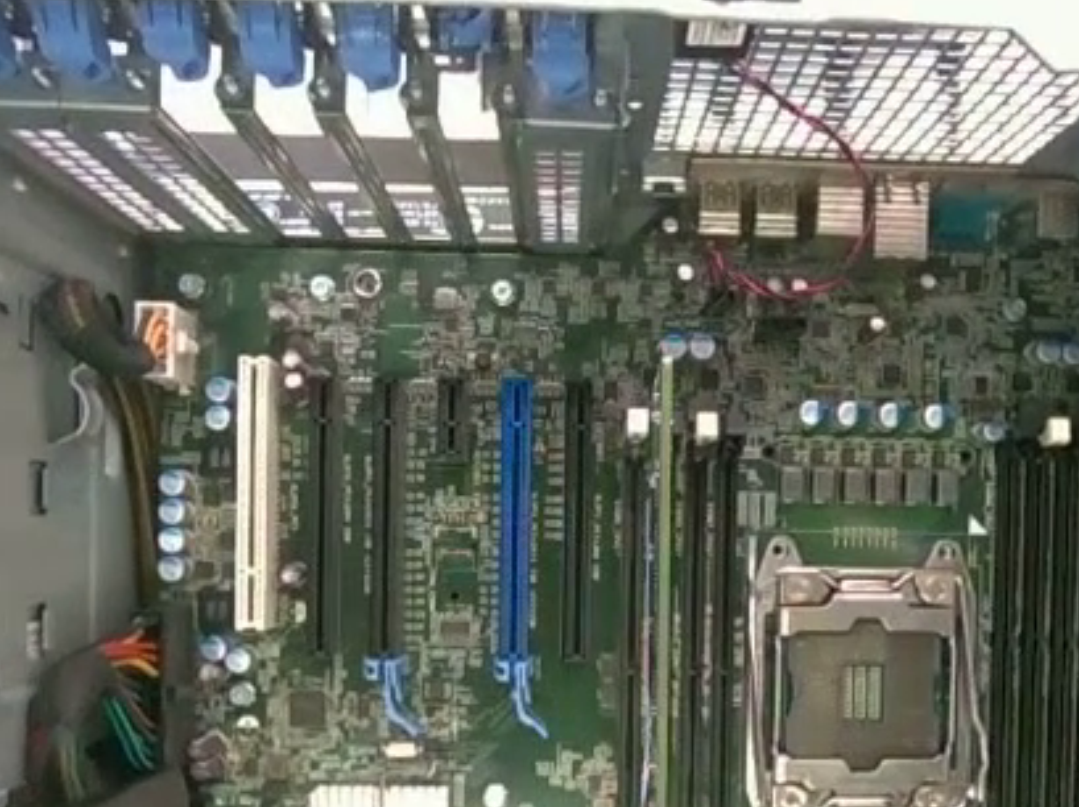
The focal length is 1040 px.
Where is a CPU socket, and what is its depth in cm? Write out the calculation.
Position in the image: (866, 731)
Edge pixels: (747, 692), (977, 692)
Apparent size = 977 - 747 = 230 px
True size: about 7.8 cm
Distance from the camera = focal length * true size / apparent size = 1040 * 7.8 / 230 = 35.3 cm
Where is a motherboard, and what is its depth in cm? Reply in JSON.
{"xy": [568, 560], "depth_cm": 34.0}
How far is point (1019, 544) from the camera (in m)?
0.348
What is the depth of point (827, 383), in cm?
34.5
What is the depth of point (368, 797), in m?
0.336
